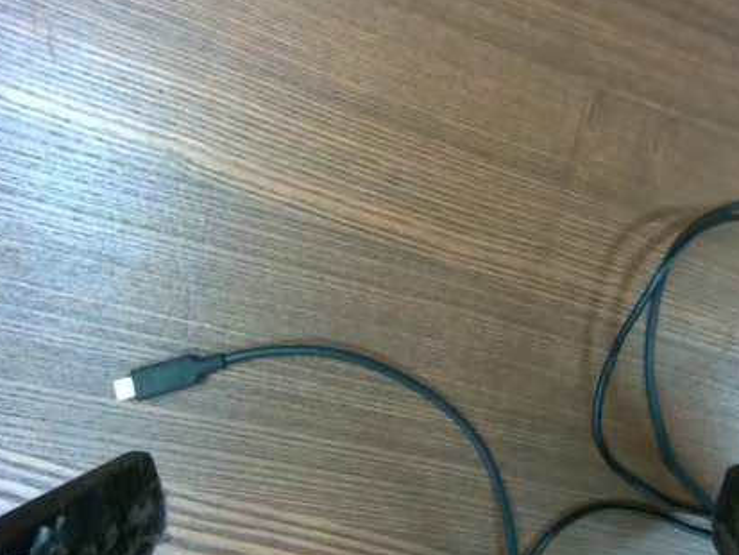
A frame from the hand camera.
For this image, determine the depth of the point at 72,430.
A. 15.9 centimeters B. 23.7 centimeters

B

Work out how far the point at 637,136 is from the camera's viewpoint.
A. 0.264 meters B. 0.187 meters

A

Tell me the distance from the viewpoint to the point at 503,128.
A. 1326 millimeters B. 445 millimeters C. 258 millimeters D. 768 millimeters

C

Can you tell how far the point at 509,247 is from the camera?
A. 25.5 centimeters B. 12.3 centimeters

A

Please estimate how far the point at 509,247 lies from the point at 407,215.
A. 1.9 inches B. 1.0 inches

A

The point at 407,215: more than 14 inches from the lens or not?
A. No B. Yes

A

